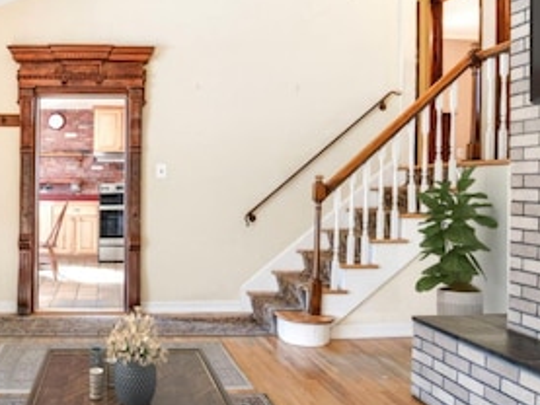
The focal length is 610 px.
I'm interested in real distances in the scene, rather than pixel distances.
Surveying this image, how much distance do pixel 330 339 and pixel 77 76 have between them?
3.02 metres

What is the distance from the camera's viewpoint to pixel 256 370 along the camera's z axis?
387 centimetres

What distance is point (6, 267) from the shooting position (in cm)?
518

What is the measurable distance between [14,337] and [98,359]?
243cm

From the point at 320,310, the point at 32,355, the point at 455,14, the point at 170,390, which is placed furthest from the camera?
the point at 455,14

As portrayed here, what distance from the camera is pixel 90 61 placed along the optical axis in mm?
5111

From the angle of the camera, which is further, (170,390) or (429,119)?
(429,119)

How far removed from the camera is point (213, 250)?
5445 mm

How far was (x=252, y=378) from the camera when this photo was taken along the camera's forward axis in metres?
3.71

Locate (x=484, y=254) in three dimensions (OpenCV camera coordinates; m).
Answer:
(1.42, 0.34, 4.37)

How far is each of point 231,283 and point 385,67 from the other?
242cm

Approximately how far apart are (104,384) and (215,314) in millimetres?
3228

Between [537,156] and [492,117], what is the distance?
1.60 metres

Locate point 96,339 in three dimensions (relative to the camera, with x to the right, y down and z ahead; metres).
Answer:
(-1.28, 1.01, 4.39)

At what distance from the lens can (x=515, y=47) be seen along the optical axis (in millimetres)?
3133

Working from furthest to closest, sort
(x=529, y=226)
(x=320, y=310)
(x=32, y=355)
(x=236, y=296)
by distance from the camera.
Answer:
1. (x=236, y=296)
2. (x=320, y=310)
3. (x=32, y=355)
4. (x=529, y=226)

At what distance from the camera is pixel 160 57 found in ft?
17.4

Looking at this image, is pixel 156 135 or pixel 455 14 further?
pixel 455 14

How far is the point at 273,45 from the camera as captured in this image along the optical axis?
553 centimetres

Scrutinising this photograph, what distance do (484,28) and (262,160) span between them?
8.03ft

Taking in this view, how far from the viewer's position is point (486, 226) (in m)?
4.17

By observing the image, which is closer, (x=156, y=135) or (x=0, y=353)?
(x=0, y=353)

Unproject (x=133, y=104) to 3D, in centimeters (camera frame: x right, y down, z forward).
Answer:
(-120, -86, 522)
